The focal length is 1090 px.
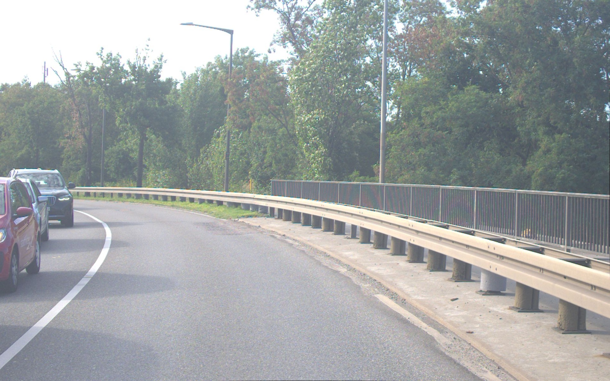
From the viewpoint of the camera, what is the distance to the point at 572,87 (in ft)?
100

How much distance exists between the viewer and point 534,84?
3061 cm

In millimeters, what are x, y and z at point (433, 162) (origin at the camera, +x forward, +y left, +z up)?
(30168, -3628, 673)

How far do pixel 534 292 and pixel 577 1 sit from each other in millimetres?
24095

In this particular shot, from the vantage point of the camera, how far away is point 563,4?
31399 mm

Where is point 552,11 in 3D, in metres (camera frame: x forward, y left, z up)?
(30.79, -7.04, 4.92)

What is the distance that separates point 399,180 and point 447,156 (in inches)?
117

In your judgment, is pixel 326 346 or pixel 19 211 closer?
pixel 326 346

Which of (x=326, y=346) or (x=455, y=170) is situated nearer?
(x=326, y=346)

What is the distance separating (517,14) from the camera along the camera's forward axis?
34117mm

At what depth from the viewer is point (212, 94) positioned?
70253mm

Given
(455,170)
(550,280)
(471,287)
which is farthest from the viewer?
(455,170)

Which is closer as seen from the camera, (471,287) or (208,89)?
(471,287)

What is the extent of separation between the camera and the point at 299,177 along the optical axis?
48.1m

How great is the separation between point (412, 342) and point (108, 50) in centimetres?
5267

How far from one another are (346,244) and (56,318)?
8833 mm

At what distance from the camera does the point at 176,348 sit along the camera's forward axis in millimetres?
9212

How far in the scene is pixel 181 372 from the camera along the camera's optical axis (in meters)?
8.01

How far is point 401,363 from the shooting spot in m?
8.44

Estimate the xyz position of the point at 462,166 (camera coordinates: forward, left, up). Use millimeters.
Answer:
(30196, -4411, 548)

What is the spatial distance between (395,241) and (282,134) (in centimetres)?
2792

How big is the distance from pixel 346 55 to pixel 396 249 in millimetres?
21454

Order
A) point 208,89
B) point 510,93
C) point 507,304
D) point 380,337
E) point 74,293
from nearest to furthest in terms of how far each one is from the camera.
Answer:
point 380,337
point 507,304
point 74,293
point 510,93
point 208,89
